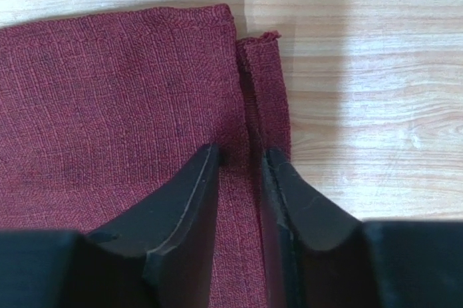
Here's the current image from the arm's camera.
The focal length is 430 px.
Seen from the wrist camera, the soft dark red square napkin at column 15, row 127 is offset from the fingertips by 8.3 centimeters left.
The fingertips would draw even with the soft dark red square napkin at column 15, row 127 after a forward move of 1.2 centimeters.
